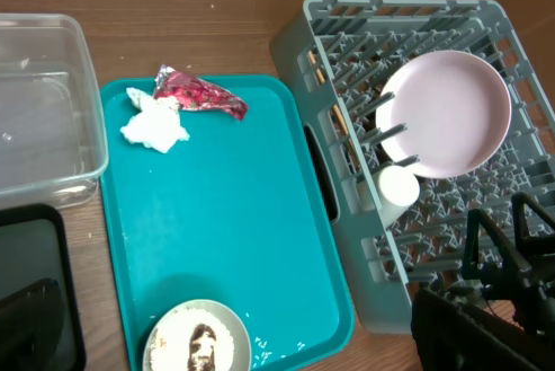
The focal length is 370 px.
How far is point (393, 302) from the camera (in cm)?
47.5
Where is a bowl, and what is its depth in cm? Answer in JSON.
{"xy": [212, 307], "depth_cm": 43.6}
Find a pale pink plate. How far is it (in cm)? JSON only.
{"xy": [449, 104], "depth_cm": 54.0}
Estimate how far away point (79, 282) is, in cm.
41.5
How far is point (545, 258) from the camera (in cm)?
39.4
